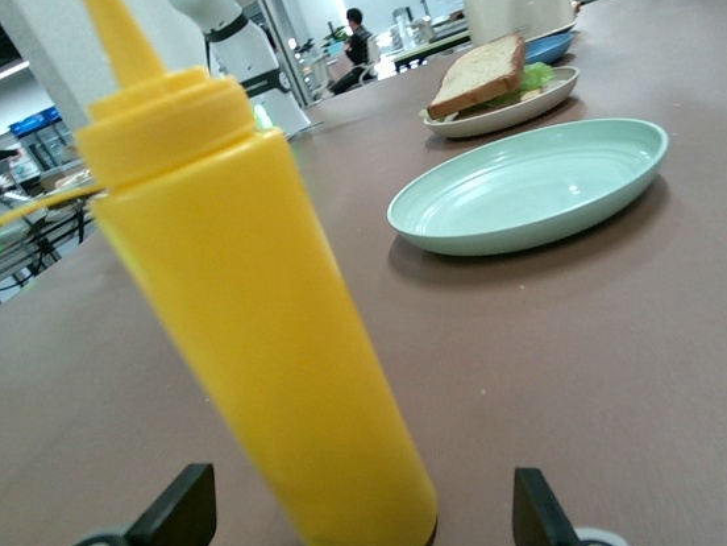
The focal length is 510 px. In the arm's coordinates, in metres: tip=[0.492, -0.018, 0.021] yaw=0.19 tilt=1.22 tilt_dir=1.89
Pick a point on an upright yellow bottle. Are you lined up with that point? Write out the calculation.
Upright yellow bottle: at (249, 315)
Going straight down, the gripper lands at: (368, 478)
Offset right in the picture ~ 0.003 m
Offset up in the picture ~ -0.020 m (measured in the arm's xy plane; from this camera angle, the point appears above the landing spot)
Picture right, in the arm's axes = (cos(yaw), sin(yaw)) = (cos(0.19), sin(0.19)) = (0.982, 0.189)
Picture up, in the arm's axes = (-sin(yaw), cos(yaw)) = (-0.189, 0.982)
Move = offset right * picture right + offset up * picture up = 0.003 * (0.982, 0.189) + (-0.020) * (-0.189, 0.982) = (0.007, -0.019) m
Target = tip + move = (0.492, -0.018) + (0.007, -0.019) = (0.499, -0.037) m
Distance to move = sqrt(0.007**2 + (-0.019)**2) = 0.02025 m
Lined up (within 0.02 m)? 0.02025 >= 0.02, so no
